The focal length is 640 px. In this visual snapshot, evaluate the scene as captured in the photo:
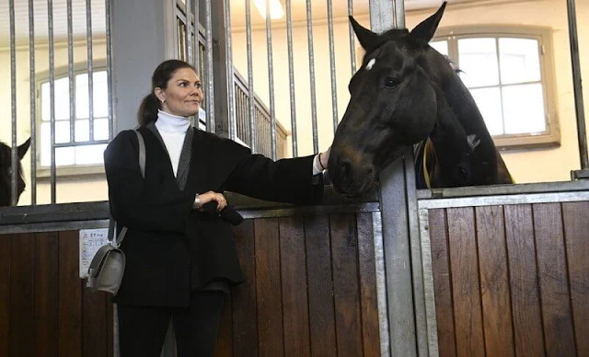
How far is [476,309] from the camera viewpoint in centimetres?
199

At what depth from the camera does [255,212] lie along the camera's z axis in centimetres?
218

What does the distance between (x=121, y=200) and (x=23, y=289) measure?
2.67ft

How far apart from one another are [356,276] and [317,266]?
0.44ft

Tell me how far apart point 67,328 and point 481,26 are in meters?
5.12

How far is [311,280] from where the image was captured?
212 centimetres

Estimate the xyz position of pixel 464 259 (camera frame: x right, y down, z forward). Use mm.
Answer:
(539, 256, 2025)

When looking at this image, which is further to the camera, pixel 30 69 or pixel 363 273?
pixel 30 69

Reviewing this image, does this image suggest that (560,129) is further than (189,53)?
Yes

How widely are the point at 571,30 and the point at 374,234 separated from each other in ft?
2.98

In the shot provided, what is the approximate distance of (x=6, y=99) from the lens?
699 cm

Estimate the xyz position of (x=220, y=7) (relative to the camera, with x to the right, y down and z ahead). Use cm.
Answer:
(-39, -90, 337)

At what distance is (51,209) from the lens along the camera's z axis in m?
2.33

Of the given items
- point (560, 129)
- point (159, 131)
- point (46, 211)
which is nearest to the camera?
point (159, 131)

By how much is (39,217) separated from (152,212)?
0.80 meters

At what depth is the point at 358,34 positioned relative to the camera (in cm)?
203

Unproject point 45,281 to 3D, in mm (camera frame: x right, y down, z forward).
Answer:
(-897, 370, 2297)

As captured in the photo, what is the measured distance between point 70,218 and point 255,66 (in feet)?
13.8

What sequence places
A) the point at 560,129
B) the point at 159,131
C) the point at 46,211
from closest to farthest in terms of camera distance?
the point at 159,131 < the point at 46,211 < the point at 560,129

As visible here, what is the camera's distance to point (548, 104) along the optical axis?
5887 mm

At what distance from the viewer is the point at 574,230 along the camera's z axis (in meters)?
1.98

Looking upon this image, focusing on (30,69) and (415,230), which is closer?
(415,230)

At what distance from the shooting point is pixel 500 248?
201 centimetres
